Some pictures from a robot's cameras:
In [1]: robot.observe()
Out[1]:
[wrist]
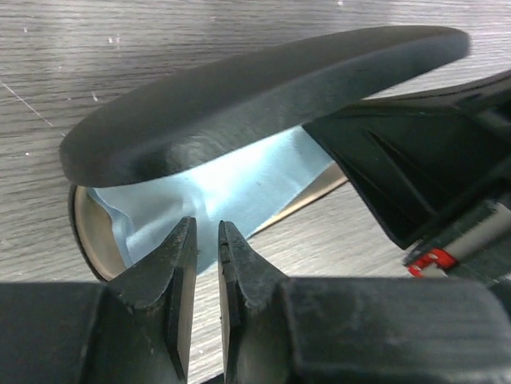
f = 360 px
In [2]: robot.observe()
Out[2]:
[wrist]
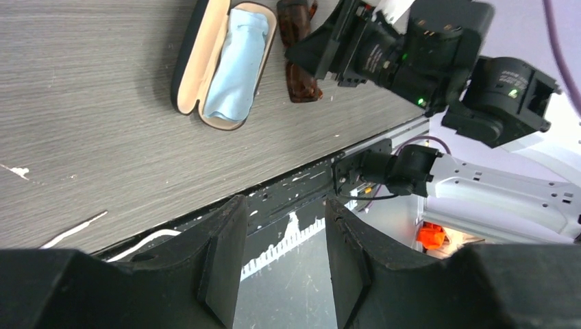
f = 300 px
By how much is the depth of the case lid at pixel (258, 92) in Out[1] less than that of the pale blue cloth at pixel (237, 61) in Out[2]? 11 inches
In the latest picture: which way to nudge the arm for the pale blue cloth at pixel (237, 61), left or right left
